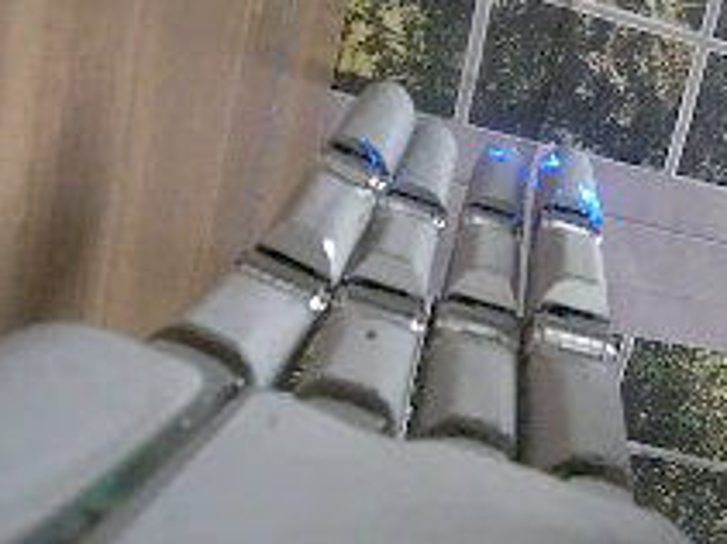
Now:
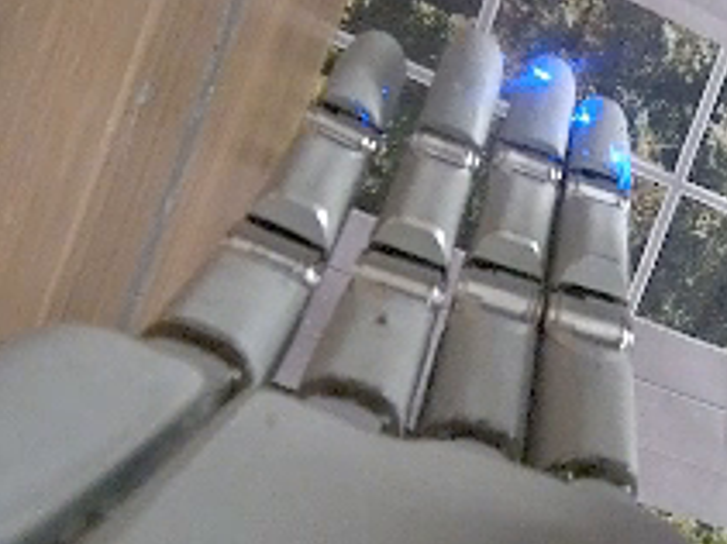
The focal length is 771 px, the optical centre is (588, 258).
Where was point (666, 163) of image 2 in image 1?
[692, 23]
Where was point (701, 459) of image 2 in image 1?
out of view
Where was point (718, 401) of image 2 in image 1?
out of view
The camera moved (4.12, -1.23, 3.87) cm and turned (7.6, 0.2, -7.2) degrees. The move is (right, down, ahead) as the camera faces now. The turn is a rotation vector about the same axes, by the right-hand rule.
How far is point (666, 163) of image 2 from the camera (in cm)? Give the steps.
Match in image 1: (692, 23)
Lens distortion: small, but non-square pixels can throw off triangulation
Depth by eye ≈ 66.5 cm
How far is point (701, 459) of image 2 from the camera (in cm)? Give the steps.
Match in image 1: out of view, so can't triangulate
Depth by eye ≈ 72.5 cm
